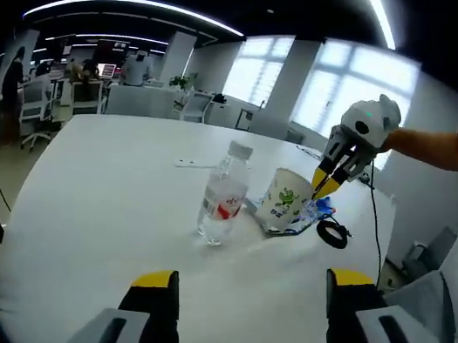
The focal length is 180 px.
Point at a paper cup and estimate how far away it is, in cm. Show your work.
Location: (289, 191)
Edge pixels: (273, 225), (297, 175)
Span in pixels = sqrt((297 - 273)^2 + (225 - 175)^2) = 55 px
Real span: about 8.2 cm
Depth = focal length * real span / span in pixels = 180 * 8.2 / 55 = 26.8 cm
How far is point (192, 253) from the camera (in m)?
0.27
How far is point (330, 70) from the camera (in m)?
2.31
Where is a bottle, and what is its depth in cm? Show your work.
Location: (227, 184)
Edge pixels: (206, 188), (243, 199)
Span in pixels = sqrt((243 - 206)^2 + (199 - 188)^2) = 39 px
Real span: about 5.8 cm
Depth = focal length * real span / span in pixels = 180 * 5.8 / 39 = 26.8 cm
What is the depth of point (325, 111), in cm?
250.3
